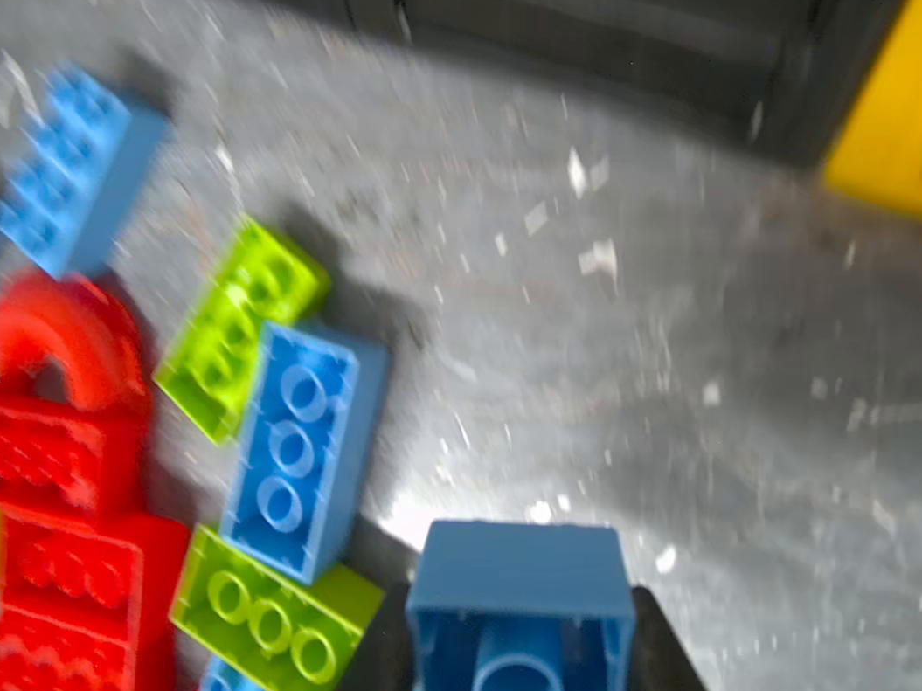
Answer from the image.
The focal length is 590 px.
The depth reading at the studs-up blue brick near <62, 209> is 8.1 in.
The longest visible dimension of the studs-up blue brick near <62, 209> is 2.5 in.
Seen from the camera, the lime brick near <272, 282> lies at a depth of 7.6 in.
